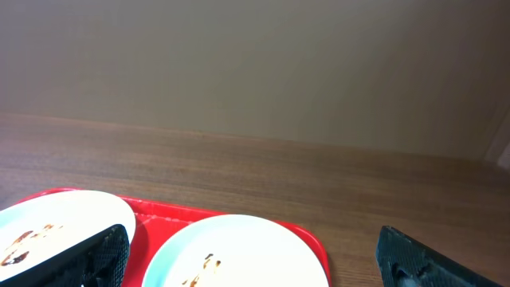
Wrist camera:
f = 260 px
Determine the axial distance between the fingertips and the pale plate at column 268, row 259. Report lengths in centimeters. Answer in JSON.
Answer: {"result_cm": 14.5}
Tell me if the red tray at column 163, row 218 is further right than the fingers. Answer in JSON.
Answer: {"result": false}
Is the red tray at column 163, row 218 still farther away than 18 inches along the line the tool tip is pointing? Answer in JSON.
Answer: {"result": false}
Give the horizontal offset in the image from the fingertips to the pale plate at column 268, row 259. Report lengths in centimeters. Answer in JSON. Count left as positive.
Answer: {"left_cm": -1.7}
